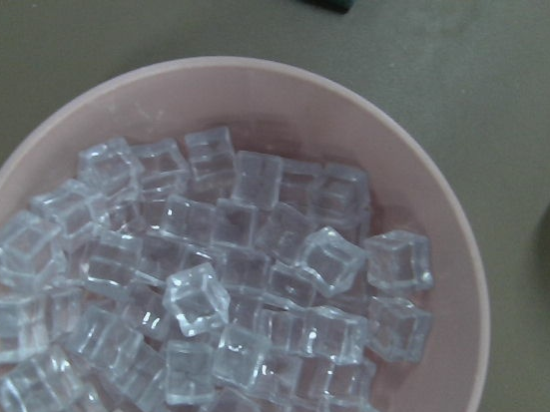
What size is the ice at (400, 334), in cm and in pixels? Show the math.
Physical span ~ 2.7 cm
Edge pixels: (400, 298), (400, 360)
Apparent span = 360 - 298 = 62 px
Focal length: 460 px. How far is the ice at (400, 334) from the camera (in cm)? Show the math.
Depth = focal length * physical span / apparent span = 460 * 2.7 / 62 = 20.0 cm
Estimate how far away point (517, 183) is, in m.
0.282
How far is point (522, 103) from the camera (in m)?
0.282
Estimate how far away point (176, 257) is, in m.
0.214
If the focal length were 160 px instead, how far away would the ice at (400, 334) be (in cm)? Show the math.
Depth = focal length * physical span / apparent span = 160 * 2.7 / 62 = 7.0 cm
